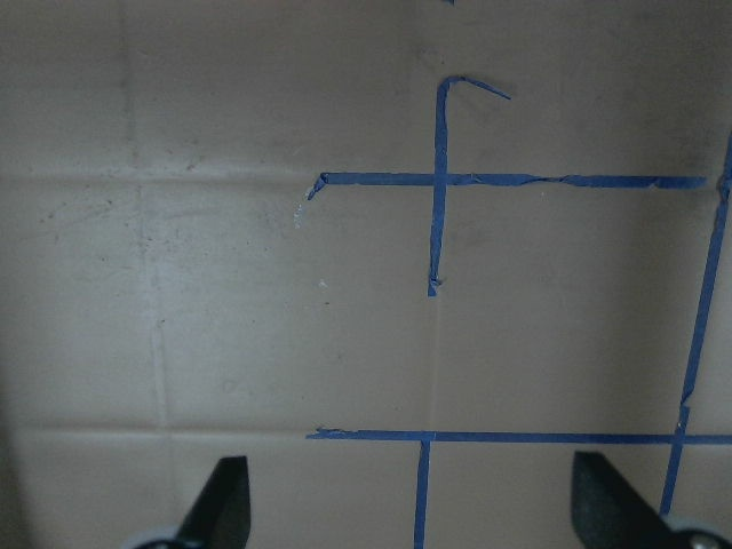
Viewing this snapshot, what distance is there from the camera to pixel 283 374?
1.604ft

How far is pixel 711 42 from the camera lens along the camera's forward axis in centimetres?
41.0

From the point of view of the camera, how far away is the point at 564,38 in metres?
0.412

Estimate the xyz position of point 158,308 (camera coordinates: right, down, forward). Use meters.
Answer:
(-0.186, 0.030, 0.473)

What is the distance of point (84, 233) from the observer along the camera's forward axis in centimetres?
45.6

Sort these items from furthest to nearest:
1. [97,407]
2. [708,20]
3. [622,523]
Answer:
[97,407] > [708,20] > [622,523]

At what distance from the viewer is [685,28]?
0.408 m

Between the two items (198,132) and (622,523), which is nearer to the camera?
(622,523)

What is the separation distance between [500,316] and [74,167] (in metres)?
0.383

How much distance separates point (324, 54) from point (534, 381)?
13.26 inches

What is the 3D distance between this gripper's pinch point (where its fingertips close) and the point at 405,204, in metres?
0.310

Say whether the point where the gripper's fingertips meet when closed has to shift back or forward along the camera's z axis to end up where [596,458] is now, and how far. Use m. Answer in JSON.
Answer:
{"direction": "back", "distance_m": 0.022}

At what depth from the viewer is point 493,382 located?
19.26 inches

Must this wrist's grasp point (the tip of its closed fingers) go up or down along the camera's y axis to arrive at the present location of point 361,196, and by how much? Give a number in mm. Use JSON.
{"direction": "up", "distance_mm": 123}

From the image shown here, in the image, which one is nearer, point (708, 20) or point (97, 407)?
point (708, 20)

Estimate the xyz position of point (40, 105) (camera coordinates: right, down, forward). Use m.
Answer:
(-0.265, -0.137, 0.428)

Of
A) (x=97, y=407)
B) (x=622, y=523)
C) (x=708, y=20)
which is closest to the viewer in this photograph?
(x=622, y=523)

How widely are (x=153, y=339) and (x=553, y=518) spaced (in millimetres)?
423

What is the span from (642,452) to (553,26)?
393mm

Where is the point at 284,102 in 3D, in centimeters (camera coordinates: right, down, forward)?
(-6.7, -13.8, 42.6)

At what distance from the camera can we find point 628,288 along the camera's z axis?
465 mm

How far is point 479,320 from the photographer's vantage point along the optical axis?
0.474 metres

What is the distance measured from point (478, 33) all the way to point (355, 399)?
0.329 m

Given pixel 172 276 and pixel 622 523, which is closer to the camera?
pixel 622 523

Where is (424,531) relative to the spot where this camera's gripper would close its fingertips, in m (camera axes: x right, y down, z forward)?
(0.045, 0.200, 0.373)

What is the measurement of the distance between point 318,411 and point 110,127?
0.304m

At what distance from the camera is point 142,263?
46.2 cm
